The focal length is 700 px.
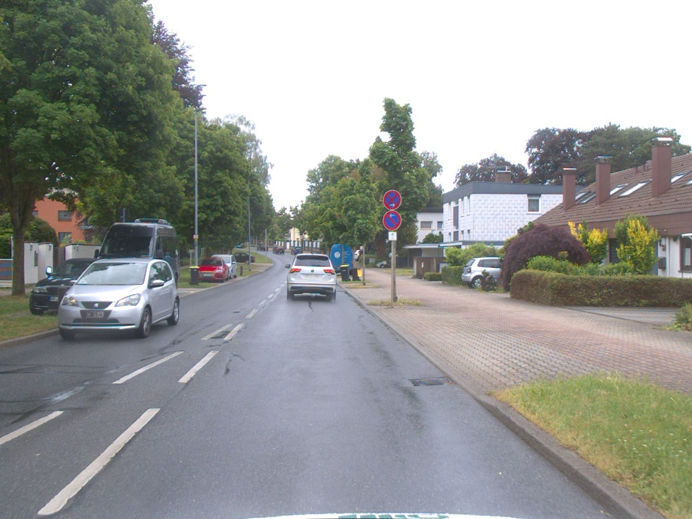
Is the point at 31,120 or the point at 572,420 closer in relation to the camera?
the point at 572,420

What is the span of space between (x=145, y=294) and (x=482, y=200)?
1796 inches

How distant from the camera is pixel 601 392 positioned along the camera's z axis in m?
6.98

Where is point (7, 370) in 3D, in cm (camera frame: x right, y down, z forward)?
(-470, 147, 978)

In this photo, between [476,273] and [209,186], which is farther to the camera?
[209,186]

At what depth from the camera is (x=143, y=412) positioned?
23.1ft

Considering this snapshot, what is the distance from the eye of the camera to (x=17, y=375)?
9384 mm

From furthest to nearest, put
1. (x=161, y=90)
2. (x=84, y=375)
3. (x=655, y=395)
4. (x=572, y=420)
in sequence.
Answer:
(x=161, y=90) → (x=84, y=375) → (x=655, y=395) → (x=572, y=420)

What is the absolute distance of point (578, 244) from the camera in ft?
96.4

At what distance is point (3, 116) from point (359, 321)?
578 inches

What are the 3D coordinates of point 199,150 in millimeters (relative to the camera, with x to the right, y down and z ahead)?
(-8742, -6172, 41711)

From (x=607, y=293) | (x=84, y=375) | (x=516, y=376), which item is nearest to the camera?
(x=516, y=376)

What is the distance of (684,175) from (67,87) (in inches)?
954

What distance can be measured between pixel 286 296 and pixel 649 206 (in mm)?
14921

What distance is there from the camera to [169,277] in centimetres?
1479

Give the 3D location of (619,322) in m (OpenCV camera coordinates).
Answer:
(5.83, 1.27, 14.78)

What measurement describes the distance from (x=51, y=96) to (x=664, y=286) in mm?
20407

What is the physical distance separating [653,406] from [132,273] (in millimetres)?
12348

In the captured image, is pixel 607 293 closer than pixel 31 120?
No

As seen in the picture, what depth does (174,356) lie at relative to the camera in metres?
10.9

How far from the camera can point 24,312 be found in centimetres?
1794

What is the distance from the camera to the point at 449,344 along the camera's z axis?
38.9ft

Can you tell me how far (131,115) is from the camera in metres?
21.6
